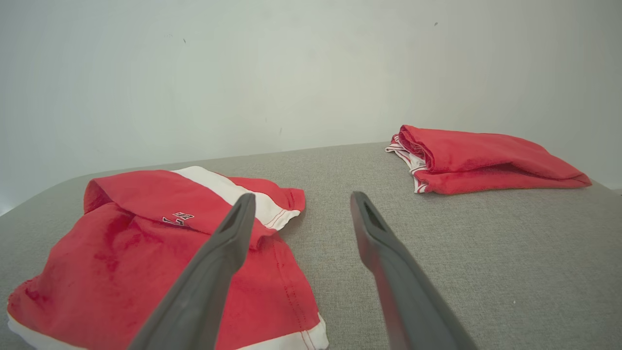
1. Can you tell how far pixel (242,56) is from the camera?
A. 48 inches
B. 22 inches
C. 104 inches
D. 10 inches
B
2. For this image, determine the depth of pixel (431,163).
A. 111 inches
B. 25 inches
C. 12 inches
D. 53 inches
C
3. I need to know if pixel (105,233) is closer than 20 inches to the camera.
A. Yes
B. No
A
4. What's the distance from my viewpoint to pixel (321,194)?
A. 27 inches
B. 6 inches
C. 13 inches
C
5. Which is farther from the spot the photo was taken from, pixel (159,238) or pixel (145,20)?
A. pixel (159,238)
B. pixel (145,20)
B
